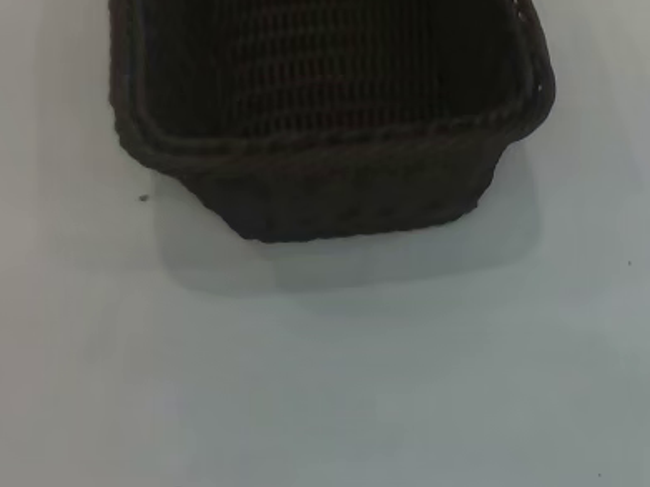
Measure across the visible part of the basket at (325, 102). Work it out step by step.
True size ≈ 18.5 cm
Edge pixels: (113, 105), (551, 105)
Size in the image = 551 - 113 = 438 px
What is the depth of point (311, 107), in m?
0.565
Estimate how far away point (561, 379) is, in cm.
49.9
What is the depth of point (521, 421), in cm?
48.7
